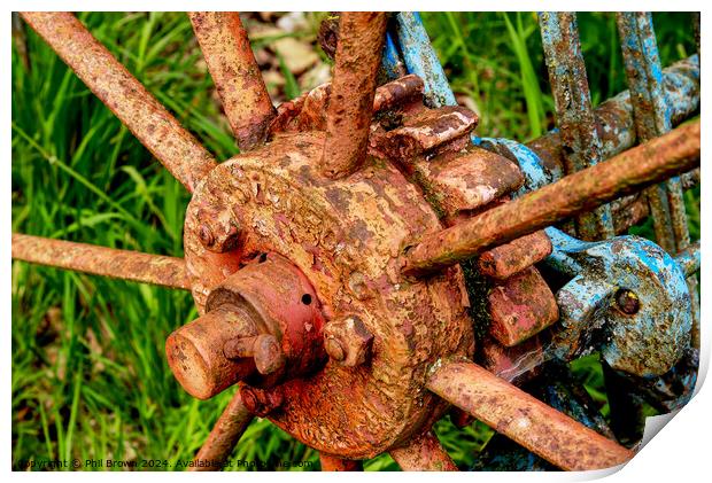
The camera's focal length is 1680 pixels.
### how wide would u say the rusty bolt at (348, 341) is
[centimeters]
2.4 centimeters

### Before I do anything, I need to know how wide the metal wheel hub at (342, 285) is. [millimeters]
153 millimeters

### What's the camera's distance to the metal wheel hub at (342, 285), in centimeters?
79.1 centimeters

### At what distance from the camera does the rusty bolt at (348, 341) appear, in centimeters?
78.3 centimeters

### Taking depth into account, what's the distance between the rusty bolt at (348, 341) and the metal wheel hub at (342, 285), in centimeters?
2.7 centimeters

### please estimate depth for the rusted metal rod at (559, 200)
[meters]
0.700 meters

